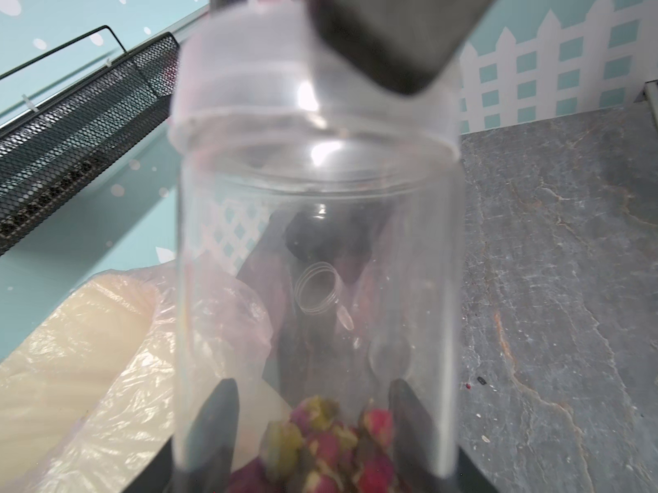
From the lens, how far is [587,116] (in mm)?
501

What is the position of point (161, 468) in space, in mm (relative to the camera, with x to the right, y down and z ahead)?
(-36, 45, 58)

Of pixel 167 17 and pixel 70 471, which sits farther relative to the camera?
pixel 167 17

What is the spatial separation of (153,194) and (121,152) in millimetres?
204

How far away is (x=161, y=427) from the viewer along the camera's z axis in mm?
144

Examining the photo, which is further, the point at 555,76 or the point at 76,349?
the point at 555,76

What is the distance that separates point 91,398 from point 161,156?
44.8 cm

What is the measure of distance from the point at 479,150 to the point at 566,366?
401mm

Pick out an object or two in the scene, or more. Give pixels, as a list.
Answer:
- tea [323,443]

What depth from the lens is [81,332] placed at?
0.272m

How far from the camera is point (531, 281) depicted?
0.362m

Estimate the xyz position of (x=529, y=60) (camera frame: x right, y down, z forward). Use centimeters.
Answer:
(36.7, -32.2, 52.4)

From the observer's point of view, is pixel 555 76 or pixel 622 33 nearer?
pixel 622 33

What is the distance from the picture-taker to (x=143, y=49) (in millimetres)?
474

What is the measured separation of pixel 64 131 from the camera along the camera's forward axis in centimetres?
40.2

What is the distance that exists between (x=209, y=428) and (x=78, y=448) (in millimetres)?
117

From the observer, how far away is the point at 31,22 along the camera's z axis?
40.0 cm

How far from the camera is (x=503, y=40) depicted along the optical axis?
51.8 centimetres
